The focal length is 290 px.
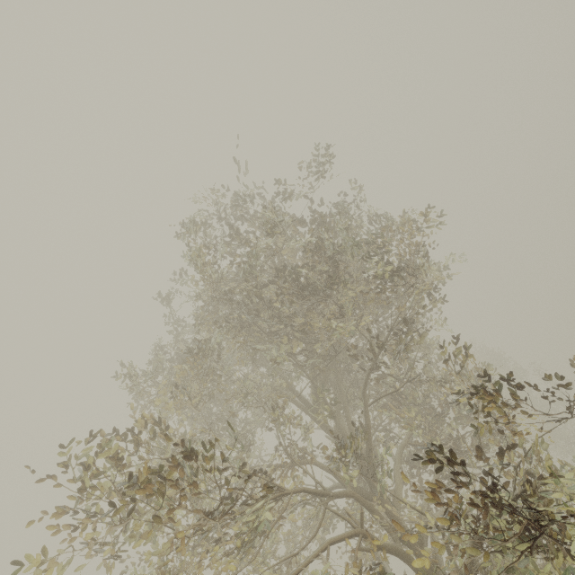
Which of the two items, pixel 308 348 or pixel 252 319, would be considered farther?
pixel 308 348

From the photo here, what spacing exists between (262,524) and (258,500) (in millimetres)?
690

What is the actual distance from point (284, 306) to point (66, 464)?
4.20 m

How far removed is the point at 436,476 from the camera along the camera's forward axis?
7.99 meters

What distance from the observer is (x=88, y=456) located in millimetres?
4012

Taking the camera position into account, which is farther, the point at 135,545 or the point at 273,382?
the point at 273,382

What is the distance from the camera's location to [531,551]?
2.88m

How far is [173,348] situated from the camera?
9.97 metres

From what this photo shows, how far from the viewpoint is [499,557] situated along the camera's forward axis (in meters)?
3.98

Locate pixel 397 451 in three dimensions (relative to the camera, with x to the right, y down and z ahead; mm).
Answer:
(3003, 4473, 7844)

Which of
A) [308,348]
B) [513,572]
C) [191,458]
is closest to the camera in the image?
[191,458]

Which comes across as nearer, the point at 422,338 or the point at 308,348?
the point at 422,338

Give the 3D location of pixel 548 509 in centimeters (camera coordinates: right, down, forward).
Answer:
(202, 172, 222)

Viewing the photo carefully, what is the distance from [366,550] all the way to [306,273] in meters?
5.29

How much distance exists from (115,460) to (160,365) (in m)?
5.13

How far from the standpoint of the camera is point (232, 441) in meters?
9.38

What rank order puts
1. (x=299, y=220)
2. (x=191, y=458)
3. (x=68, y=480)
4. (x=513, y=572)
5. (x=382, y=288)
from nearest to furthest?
(x=191, y=458)
(x=68, y=480)
(x=513, y=572)
(x=382, y=288)
(x=299, y=220)

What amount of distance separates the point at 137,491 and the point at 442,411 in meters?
7.81

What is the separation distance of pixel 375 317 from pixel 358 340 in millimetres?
946

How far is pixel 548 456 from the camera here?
315 cm

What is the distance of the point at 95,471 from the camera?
3920 mm

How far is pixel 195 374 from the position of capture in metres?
6.64
